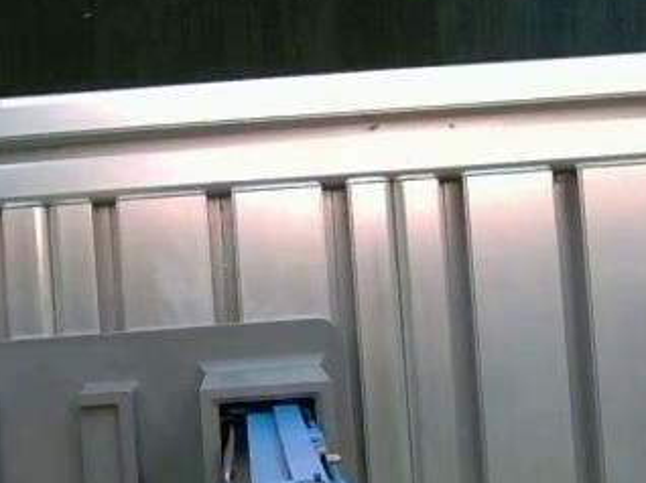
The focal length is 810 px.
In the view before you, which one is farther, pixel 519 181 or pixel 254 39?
pixel 254 39

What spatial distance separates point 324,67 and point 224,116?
2.788 ft

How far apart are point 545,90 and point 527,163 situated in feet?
0.085

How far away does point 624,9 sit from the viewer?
3.765 feet

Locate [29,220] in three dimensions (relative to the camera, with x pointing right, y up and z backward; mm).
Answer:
(-100, 7, -266)

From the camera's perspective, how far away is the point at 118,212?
0.270 m

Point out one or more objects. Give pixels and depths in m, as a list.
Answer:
- grey holder plate (41, 390): 0.257 m

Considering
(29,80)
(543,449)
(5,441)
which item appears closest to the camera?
(5,441)

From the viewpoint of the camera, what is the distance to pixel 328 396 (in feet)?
0.778

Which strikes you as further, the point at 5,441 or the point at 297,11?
the point at 297,11

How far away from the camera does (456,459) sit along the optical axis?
0.277 metres

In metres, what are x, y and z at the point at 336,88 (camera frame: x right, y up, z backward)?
(0.004, 0.053, -0.277)

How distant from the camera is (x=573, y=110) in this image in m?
0.286

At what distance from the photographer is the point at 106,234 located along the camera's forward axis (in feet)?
0.890

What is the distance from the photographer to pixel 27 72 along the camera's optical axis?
106.2 cm

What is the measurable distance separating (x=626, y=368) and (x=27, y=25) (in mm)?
992

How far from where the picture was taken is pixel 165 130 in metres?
0.272

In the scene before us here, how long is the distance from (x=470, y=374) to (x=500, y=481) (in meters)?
0.037
